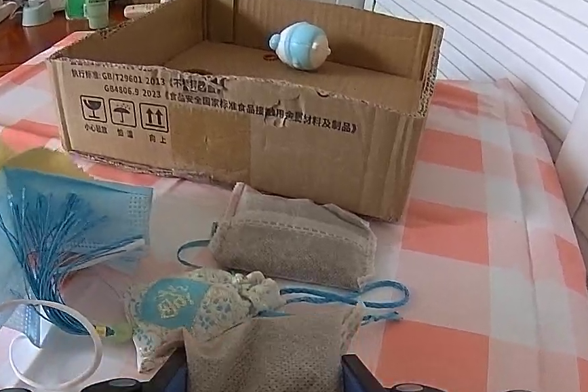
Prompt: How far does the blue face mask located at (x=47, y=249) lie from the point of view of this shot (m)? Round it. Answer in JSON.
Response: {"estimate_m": 0.22}

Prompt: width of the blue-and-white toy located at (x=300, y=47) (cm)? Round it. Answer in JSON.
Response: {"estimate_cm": 5}

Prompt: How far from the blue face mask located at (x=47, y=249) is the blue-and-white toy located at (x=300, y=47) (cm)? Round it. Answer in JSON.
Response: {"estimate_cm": 30}

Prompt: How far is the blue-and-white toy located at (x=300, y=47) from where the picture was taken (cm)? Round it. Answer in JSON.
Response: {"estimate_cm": 43}

